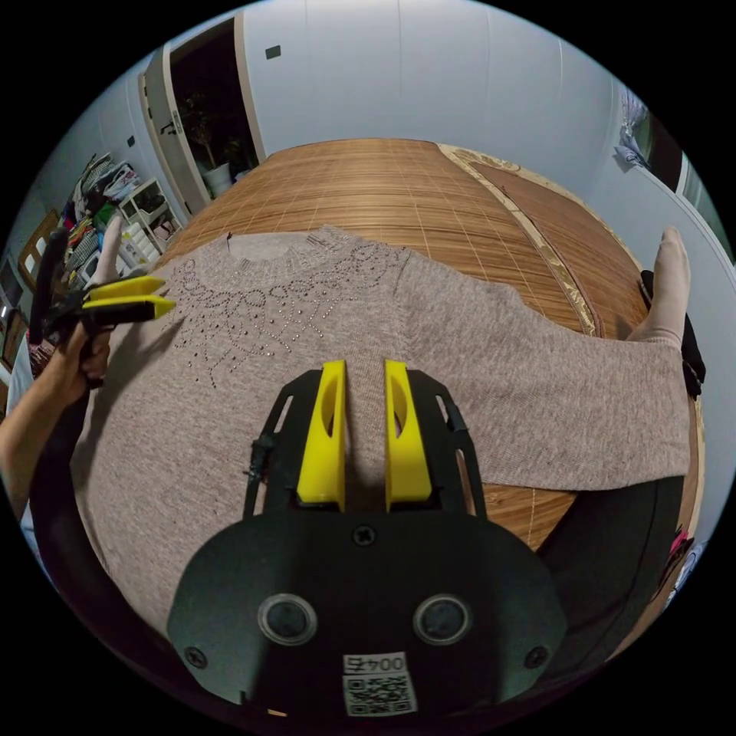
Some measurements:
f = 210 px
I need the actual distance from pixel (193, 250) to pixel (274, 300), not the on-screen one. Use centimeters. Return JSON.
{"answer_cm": 29.8}
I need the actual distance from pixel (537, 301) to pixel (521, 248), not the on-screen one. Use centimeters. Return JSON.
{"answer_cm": 12.8}
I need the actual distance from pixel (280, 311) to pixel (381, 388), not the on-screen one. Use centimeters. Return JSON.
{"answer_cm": 13.2}
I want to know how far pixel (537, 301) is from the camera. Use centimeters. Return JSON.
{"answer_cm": 21.0}
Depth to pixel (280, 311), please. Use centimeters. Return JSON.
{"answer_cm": 20.7}
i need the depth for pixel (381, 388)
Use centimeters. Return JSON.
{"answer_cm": 17.2}
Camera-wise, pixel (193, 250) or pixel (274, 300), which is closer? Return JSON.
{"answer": "pixel (274, 300)"}
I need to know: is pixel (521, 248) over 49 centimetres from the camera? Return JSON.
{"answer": false}
